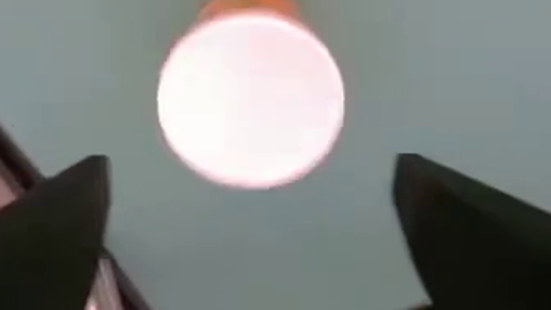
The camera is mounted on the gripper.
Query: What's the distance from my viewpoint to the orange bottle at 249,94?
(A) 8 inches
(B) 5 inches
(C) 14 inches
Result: B
